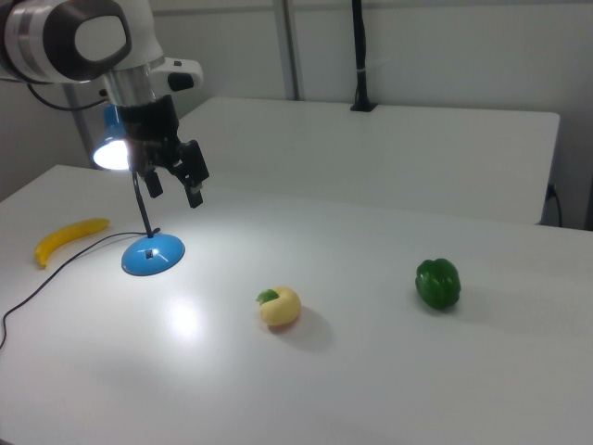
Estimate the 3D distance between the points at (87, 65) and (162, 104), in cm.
13.5
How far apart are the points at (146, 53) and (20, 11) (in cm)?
14.9
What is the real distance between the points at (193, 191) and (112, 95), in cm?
17.0
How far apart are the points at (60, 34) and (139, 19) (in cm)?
11.6
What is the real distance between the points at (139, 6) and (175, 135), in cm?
17.6
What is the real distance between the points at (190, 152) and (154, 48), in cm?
14.3
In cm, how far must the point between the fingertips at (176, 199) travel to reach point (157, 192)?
4.3
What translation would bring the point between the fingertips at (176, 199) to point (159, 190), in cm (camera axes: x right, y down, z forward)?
-3.2, -1.6, 2.5
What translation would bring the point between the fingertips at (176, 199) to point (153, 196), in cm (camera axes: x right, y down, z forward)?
-4.0, -0.6, 1.6
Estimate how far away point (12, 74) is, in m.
0.687
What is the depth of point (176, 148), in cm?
79.1
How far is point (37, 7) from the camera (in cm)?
63.0
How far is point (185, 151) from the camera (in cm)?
77.3
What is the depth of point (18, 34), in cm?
63.5
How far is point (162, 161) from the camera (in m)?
0.805
